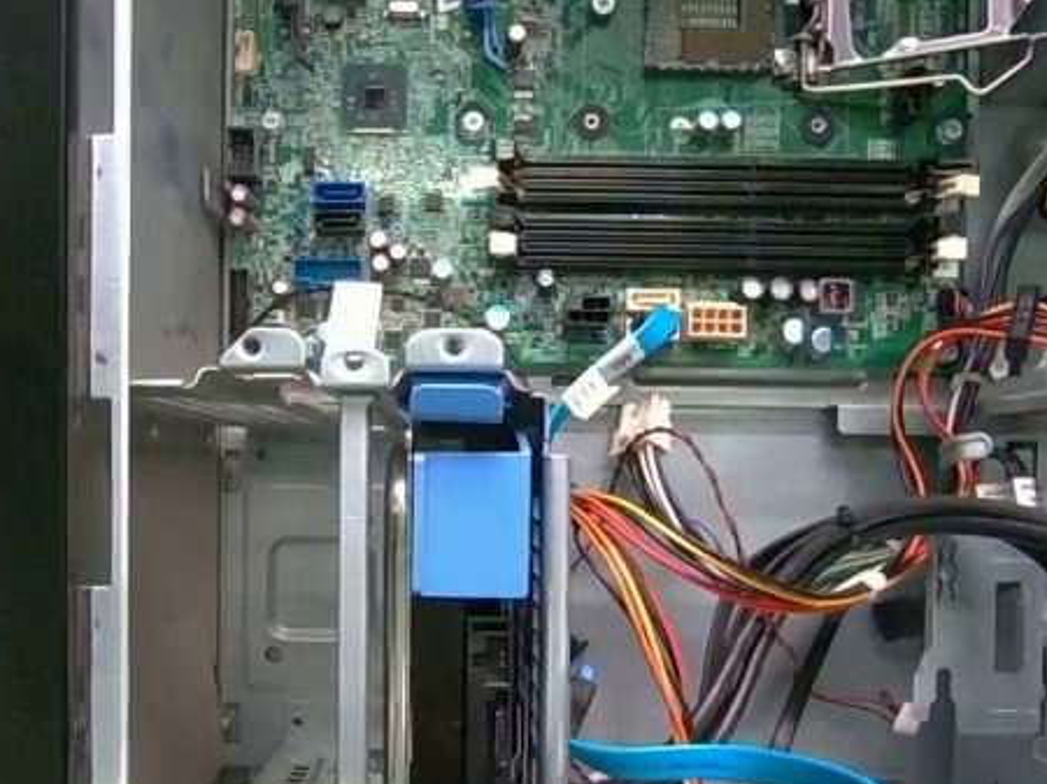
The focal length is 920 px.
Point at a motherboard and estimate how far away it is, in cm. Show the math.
Position in the image: (543, 129)
Edges: (229, 145), (964, 145)
Size in pixels = 964 - 229 = 735 px
Actual size ≈ 24.3 cm
Depth = focal length · actual size / size in pixels = 920 · 24.3 / 735 = 30.4 cm
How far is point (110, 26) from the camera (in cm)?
15.4
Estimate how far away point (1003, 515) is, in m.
0.237
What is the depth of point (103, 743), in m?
0.157
